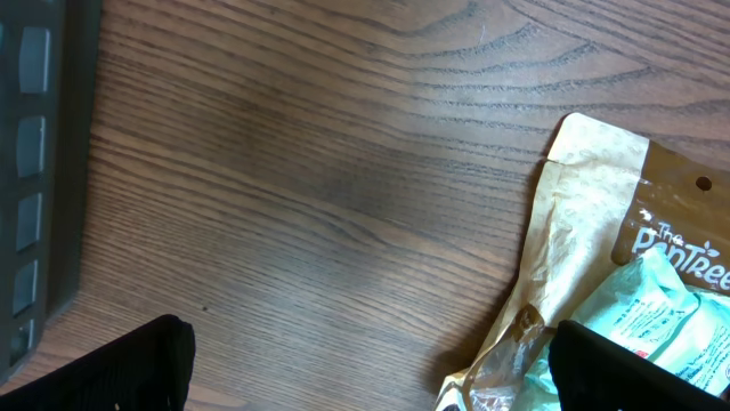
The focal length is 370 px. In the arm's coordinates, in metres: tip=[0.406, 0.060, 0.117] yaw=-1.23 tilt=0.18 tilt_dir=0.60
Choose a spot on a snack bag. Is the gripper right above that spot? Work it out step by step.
Snack bag: at (630, 199)
Spot straight below the gripper: (374, 206)
Offset right in the picture ≈ 0.131 m
Offset up in the picture ≈ 0.012 m
Picture right, in the arm's axes = (cos(yaw), sin(yaw)) = (cos(-1.23), sin(-1.23)) = (0.334, -0.942)
Picture up, in the arm's axes = (-sin(yaw), cos(yaw)) = (0.942, 0.334)
Move = offset right * picture right + offset up * picture up = 0.131 * (0.334, -0.942) + 0.012 * (0.942, 0.334) = (0.055, -0.119) m
Target = tip + move = (0.406, 0.060) + (0.055, -0.119) = (0.461, -0.059) m
Distance to move = sqrt(0.055^2 + (-0.119)^2) = 0.131 m
Lined up (within 0.02 m)? 0.131 >= 0.02, so no
